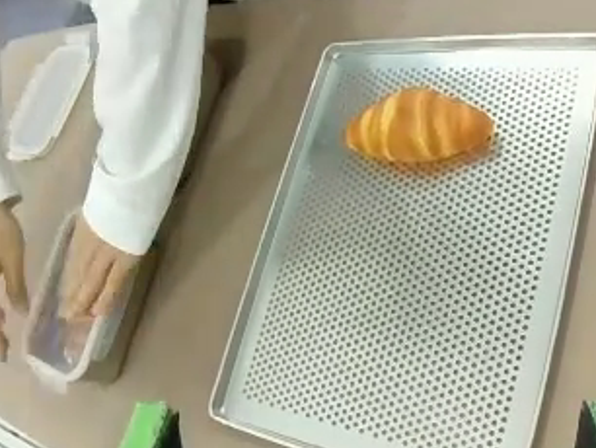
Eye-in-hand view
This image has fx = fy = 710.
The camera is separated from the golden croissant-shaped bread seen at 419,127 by 59.8 cm.
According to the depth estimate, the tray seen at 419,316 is 58.0 cm from the camera.
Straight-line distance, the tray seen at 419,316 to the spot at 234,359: 19.6 cm.
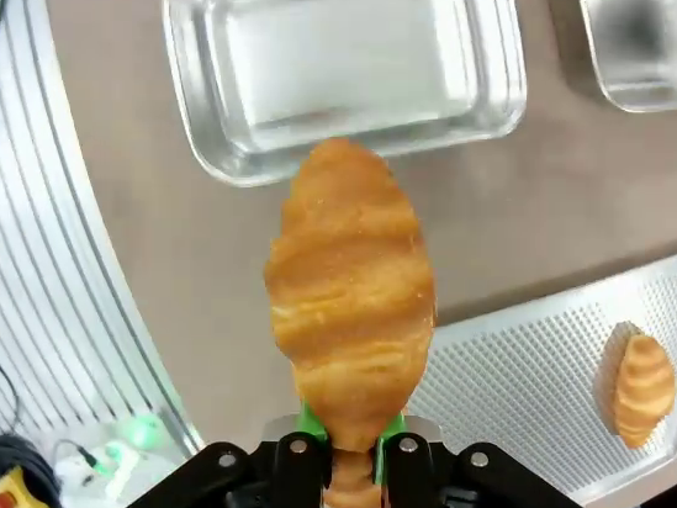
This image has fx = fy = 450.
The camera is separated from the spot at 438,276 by 31.7 cm.
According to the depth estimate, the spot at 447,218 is 30.3 cm from the camera.
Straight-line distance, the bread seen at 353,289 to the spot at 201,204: 20.8 cm.
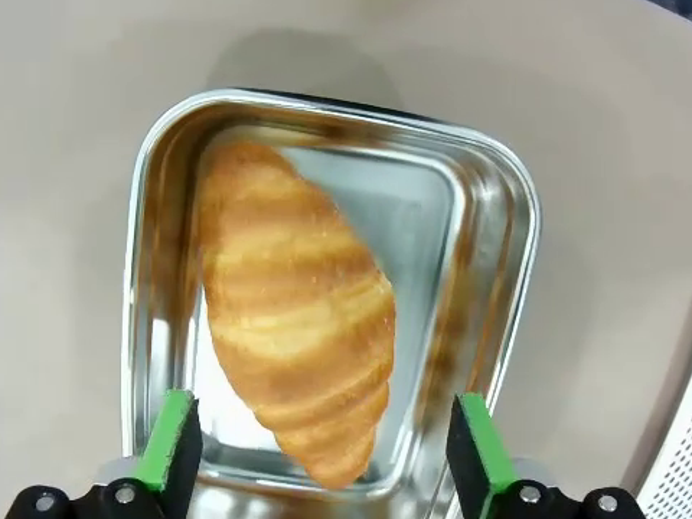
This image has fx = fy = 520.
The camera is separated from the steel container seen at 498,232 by 17.9 cm.
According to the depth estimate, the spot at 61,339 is 21.8 cm from the camera.
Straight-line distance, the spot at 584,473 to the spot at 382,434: 12.4 cm.
